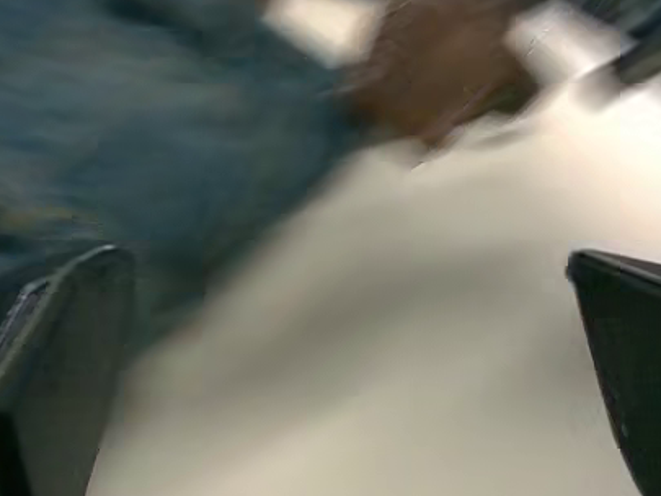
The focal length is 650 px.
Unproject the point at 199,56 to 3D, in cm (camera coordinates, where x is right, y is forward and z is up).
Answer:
(-4.9, 23.8, 7.2)

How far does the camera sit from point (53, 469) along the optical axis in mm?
65

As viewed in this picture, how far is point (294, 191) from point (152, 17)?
0.335 ft

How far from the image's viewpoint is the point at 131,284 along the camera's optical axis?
95 millimetres

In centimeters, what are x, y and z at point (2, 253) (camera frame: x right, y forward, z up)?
(-7.3, 13.9, -0.1)

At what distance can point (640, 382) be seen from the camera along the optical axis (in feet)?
0.28

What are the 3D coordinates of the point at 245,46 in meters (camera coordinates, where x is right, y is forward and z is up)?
(-0.034, 0.253, 0.080)

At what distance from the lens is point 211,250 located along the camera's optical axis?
17.6 cm

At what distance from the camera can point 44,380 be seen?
0.207ft

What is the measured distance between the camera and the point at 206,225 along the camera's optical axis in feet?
0.58

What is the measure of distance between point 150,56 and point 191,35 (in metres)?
0.03

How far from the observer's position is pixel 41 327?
65mm

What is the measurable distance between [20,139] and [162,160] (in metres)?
0.04

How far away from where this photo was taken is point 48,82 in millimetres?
196

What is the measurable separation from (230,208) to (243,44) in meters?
0.10

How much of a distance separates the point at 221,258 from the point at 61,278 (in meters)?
0.11

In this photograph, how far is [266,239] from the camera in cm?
19.9
